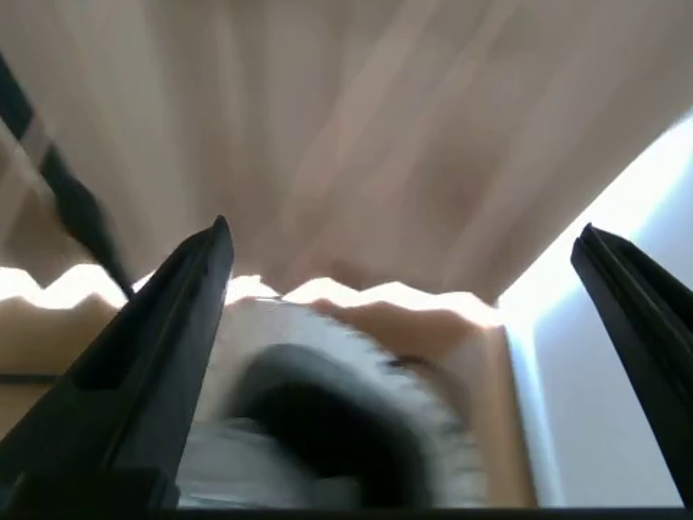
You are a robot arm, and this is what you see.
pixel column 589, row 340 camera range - 87.6 centimeters
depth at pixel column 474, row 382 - 116.8 centimeters
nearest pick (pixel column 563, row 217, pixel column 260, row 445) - pixel column 260, row 445
